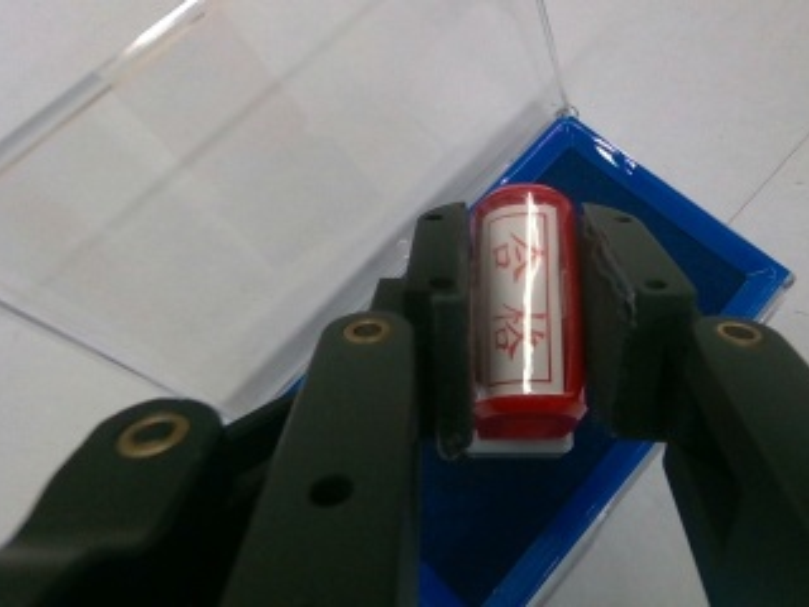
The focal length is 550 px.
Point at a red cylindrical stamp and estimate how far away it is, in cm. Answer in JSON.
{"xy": [527, 307], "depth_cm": 10.2}
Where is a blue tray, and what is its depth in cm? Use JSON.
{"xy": [509, 509], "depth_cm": 13.9}
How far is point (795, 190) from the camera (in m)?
0.179
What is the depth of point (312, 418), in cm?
6.3
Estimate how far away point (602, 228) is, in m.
0.103
